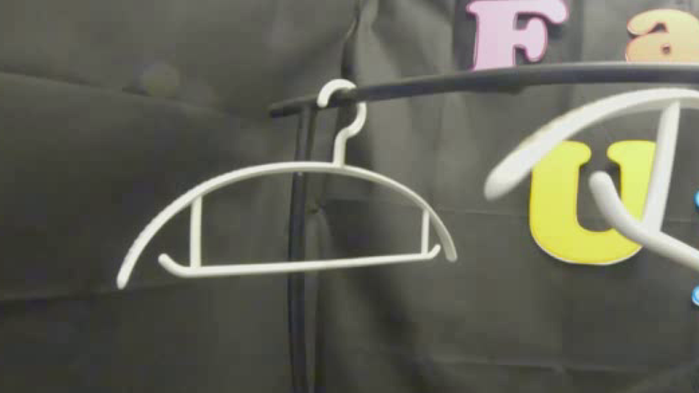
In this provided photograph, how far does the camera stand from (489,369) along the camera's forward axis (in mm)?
854

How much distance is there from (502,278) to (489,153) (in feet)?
1.14

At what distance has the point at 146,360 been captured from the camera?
77.6cm

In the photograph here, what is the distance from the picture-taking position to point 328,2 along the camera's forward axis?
48.67 inches

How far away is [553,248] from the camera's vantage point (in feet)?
2.75

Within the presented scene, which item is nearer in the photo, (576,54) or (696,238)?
(696,238)

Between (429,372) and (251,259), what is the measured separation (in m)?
0.53

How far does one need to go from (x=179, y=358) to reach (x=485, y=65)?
1.13 meters

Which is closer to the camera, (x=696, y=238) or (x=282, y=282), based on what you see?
(x=696, y=238)

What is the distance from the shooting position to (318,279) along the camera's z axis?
1.14 m

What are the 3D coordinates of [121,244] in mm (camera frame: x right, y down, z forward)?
(-462, 93, 763)

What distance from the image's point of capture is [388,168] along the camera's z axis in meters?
1.11

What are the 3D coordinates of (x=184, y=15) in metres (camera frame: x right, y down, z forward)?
(-0.418, -0.473, 0.877)

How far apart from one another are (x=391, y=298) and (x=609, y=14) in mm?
1041

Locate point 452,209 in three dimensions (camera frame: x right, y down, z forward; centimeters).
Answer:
(24.4, 3.6, 99.5)

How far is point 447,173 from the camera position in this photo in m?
1.03

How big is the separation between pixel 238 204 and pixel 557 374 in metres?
0.85

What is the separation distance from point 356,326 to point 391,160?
1.636 feet

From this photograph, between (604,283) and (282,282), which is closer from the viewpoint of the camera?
(604,283)

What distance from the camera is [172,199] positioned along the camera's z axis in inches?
33.91

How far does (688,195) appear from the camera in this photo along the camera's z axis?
0.71 meters
